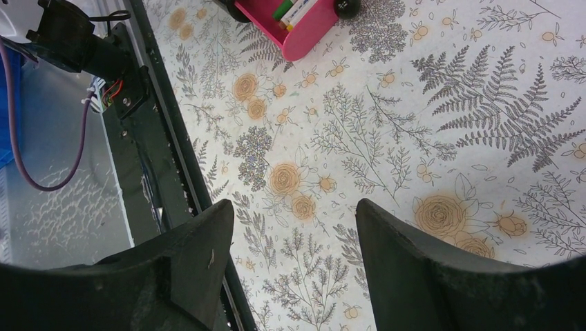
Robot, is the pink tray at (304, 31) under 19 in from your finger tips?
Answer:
Yes.
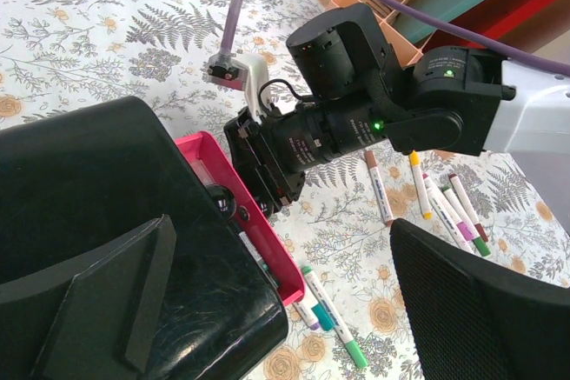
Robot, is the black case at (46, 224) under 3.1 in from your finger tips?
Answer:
No.
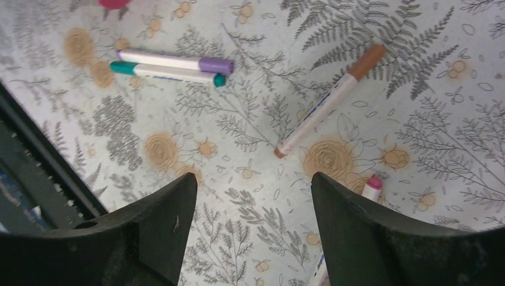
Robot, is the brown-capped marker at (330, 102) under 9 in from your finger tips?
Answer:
Yes.
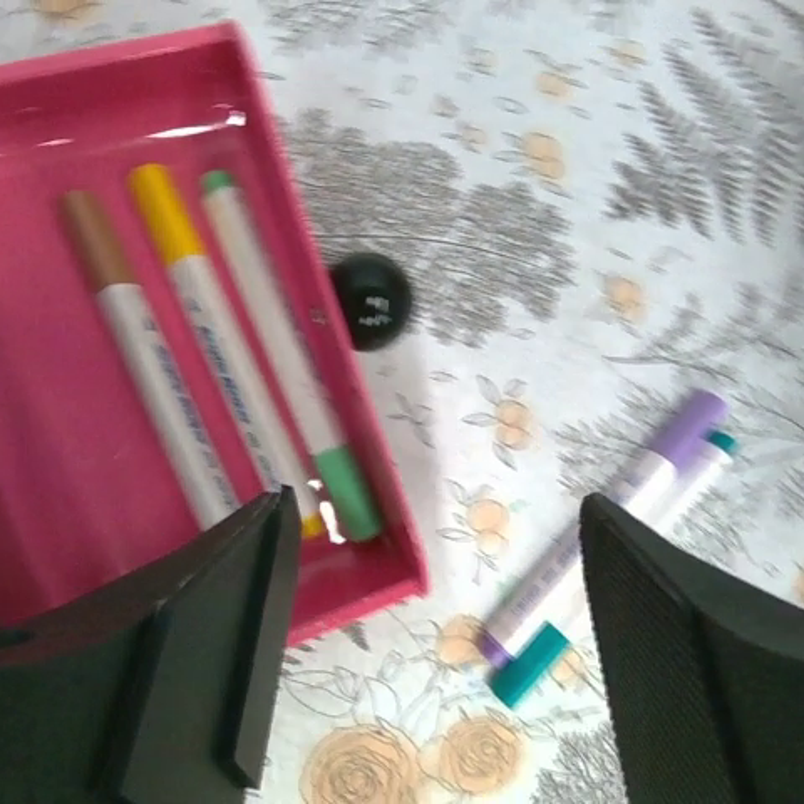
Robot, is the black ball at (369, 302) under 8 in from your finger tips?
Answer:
Yes.
